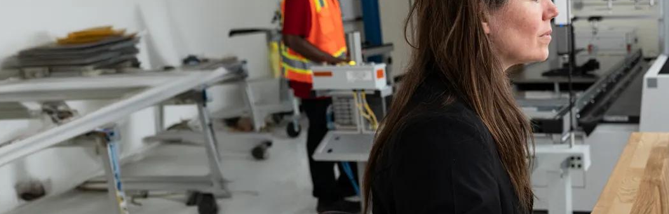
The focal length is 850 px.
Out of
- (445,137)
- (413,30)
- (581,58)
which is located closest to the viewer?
(445,137)

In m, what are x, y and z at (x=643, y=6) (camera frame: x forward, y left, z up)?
(6.25, -2.30, 0.75)

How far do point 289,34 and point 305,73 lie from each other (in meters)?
0.20

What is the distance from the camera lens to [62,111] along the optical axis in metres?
3.28

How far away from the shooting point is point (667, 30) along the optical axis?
3725 mm

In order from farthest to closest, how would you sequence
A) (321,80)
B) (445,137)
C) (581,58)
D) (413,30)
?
(581,58)
(321,80)
(413,30)
(445,137)

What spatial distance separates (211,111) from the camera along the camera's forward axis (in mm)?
6069

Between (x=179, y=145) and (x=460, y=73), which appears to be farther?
(x=179, y=145)

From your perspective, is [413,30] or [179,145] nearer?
[413,30]

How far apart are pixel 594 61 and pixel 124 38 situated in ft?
7.97

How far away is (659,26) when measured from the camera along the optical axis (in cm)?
379

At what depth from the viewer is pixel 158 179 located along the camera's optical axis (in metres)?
4.28

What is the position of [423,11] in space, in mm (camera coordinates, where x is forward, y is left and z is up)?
(1223, -129, 138)

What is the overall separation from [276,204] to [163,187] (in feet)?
1.85

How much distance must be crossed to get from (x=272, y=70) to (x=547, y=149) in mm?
4020

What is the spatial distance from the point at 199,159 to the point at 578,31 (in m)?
2.62

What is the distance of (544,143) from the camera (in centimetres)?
306

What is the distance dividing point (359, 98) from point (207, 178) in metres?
1.30

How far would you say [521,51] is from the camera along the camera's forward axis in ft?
4.03

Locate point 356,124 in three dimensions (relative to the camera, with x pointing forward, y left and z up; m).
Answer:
(3.17, -0.08, -0.07)

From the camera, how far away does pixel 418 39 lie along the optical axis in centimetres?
124

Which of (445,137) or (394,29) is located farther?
(394,29)

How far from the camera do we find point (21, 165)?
4402mm
